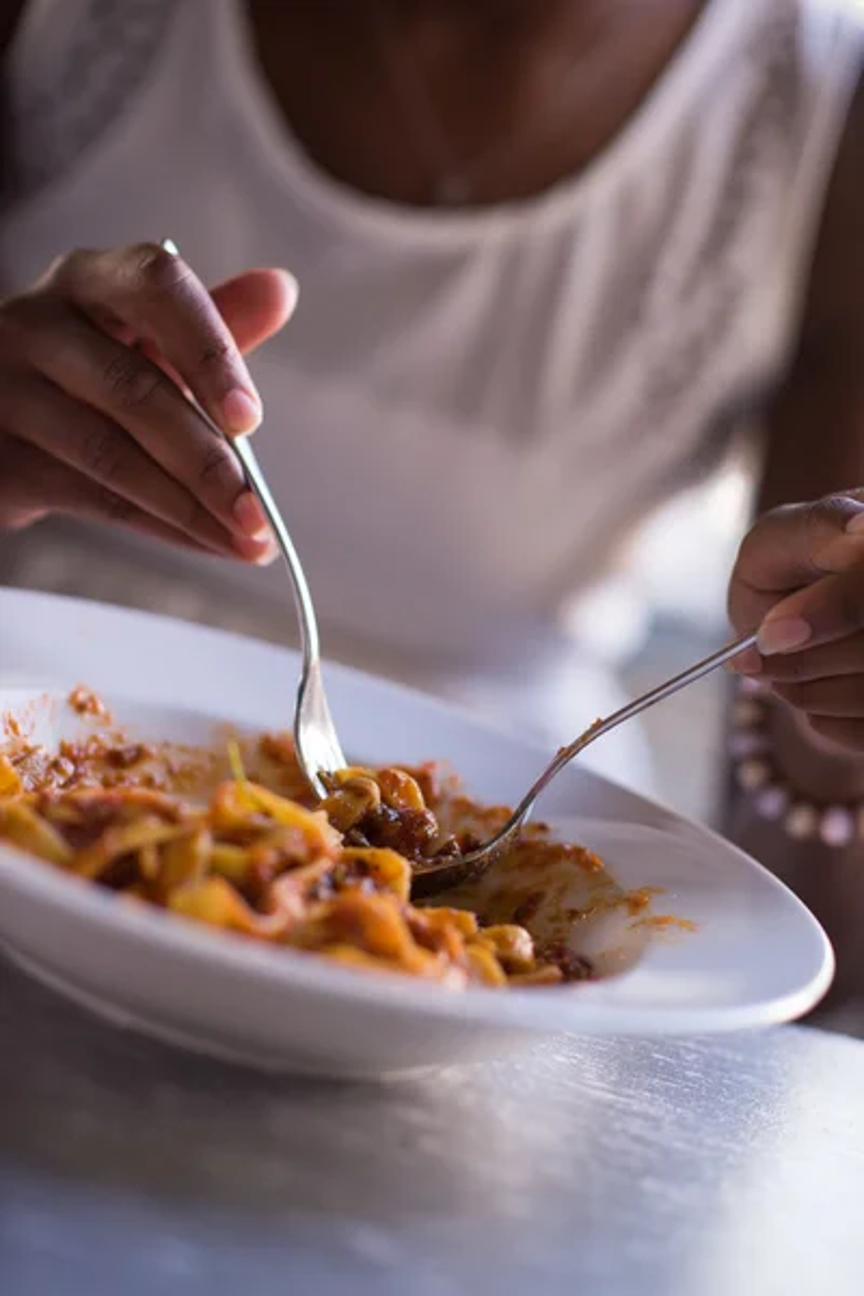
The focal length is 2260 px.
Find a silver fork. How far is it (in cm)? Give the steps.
Position in the image: (309, 687)
Edges: (167, 238), (322, 795)
Size in the image = sqrt((322 - 167)^2 + (795 - 238)^2) = 578 px
Actual size: about 17.0 cm
Distance from the camera = focal length * actual size / size in the image = 2260 * 17.0 / 578 = 66.5 cm
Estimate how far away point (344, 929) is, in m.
0.51
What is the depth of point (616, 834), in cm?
64.1
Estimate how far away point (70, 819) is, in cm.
52.9
